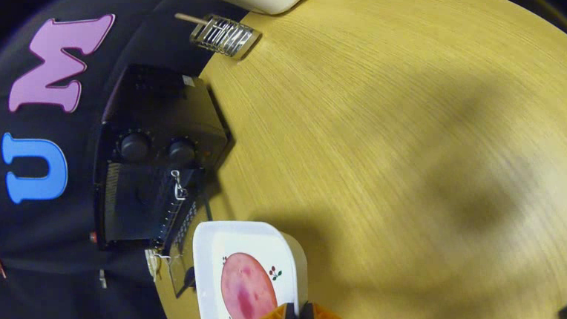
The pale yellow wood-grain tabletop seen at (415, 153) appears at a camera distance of 16.1cm.
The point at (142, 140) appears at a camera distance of 25.1cm.
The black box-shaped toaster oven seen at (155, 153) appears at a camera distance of 28.1cm.
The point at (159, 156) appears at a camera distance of 28.6cm.
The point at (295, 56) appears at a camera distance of 28.7cm.
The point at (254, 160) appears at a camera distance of 29.8cm.
